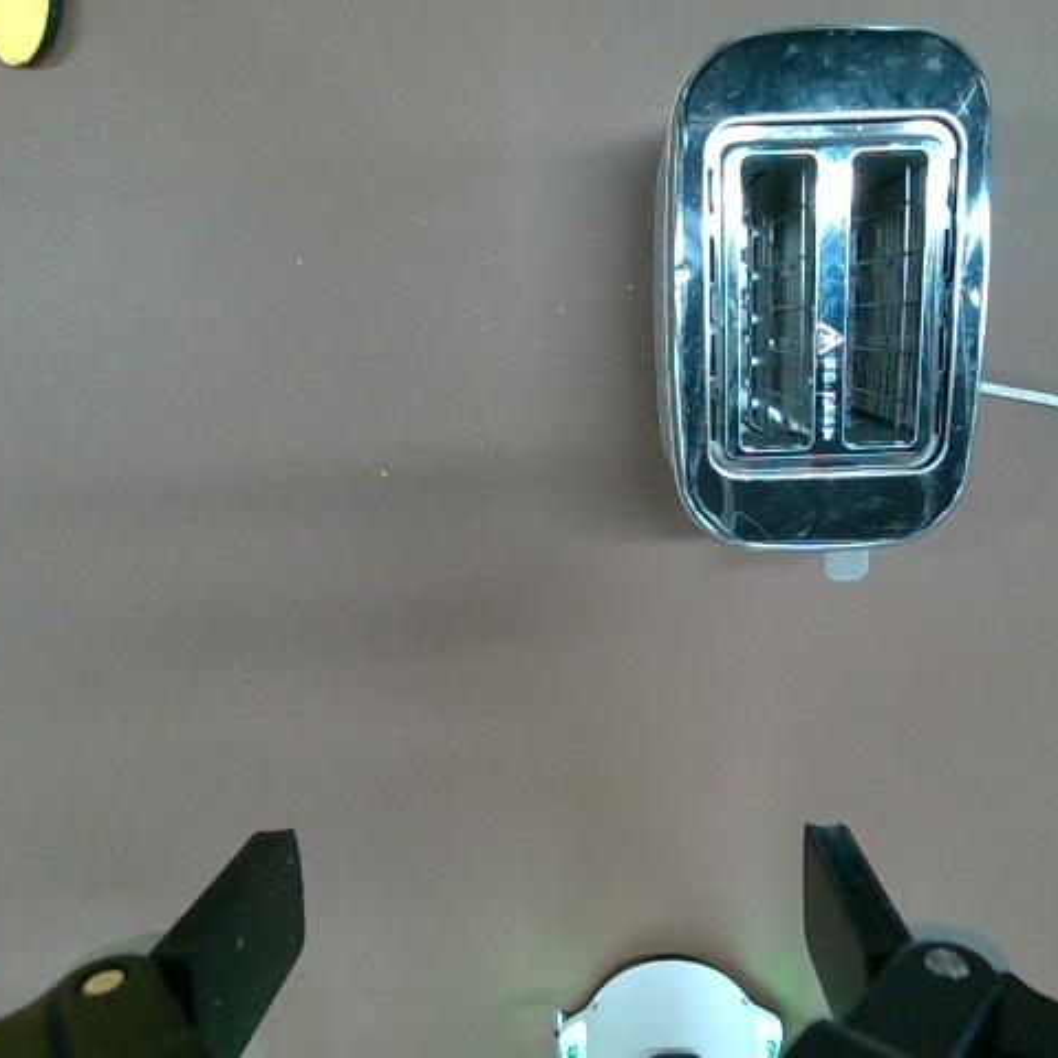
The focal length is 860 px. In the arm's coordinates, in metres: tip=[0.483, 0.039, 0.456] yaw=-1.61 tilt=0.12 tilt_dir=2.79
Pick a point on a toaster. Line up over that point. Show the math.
Toaster: pixel (825, 287)
Going straight down, the gripper lands at: (611, 469)
Offset right in the picture ≈ 0.108 m
Offset up in the picture ≈ 0.116 m
Picture right, in the arm's axes = (cos(yaw), sin(yaw)) = (cos(-1.61), sin(-1.61)) = (-0.039, -0.999)
Picture up, in the arm's axes = (-sin(yaw), cos(yaw)) = (0.999, -0.039)
Move = offset right * picture right + offset up * picture up = 0.108 * (-0.039, -0.999) + 0.116 * (0.999, -0.039) = (0.112, -0.112) m
New position = tip + move = (0.483, 0.039) + (0.112, -0.112) = (0.595, -0.073) m
Length of the move = sqrt(0.112^2 + (-0.112)^2) = 0.158 m
Lined up before moving (within 0.02 m)? 0.158 >= 0.02, so no
